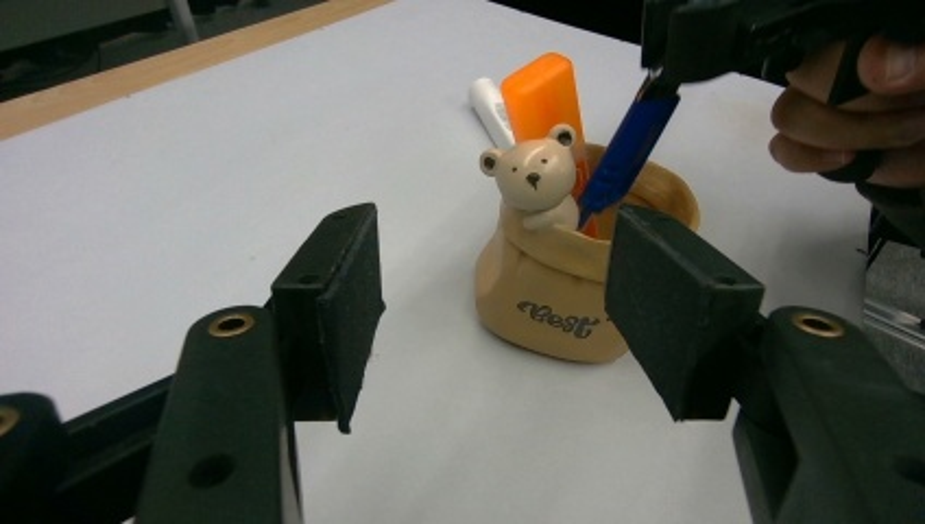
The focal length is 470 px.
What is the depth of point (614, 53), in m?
0.484
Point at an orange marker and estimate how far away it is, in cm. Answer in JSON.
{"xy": [542, 97], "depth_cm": 16.8}
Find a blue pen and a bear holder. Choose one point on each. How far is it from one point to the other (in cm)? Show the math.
Blue pen: at (625, 151), depth ≈ 17.3 cm
Bear holder: at (568, 289), depth ≈ 18.7 cm
Offset in the image plane ≈ 5.4 cm
Depth offset = 18.7 - 17.3 = 1.4 cm
Distance = sqrt(offset in the image plane^2 + depth offset^2) = sqrt(5.4^2 + 1.4^2) = 5.6 cm
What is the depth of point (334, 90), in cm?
39.4
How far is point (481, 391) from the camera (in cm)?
21.0
